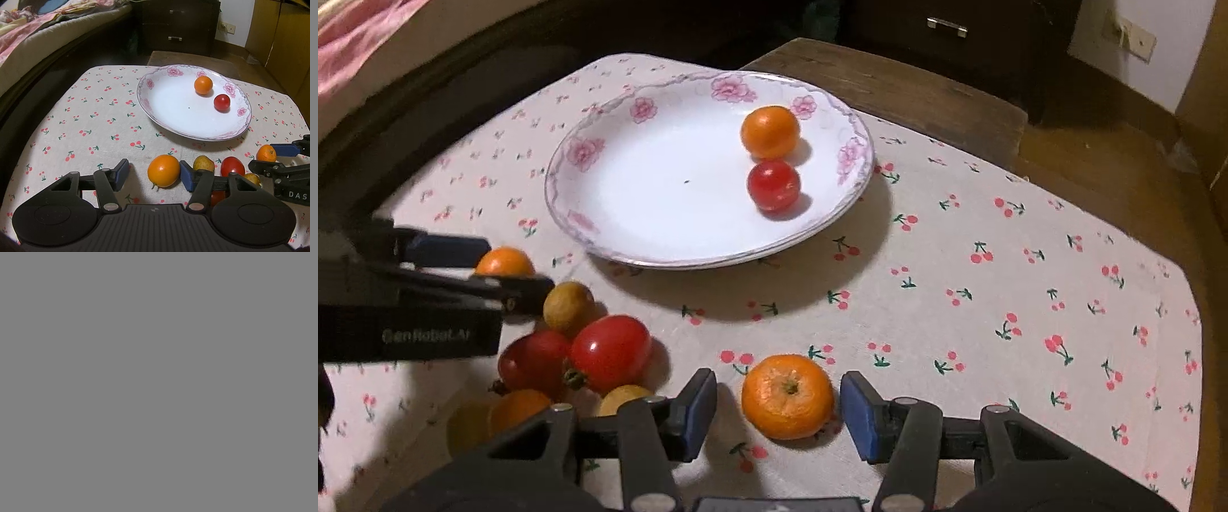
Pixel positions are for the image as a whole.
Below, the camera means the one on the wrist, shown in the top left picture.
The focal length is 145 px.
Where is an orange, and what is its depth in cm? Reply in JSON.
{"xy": [163, 170], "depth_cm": 13.4}
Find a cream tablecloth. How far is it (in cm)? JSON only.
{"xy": [93, 120], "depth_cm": 21.0}
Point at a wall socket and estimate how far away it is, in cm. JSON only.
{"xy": [227, 28], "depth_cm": 97.8}
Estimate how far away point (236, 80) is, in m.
0.29
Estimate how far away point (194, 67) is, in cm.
26.6
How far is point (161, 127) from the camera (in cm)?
20.4
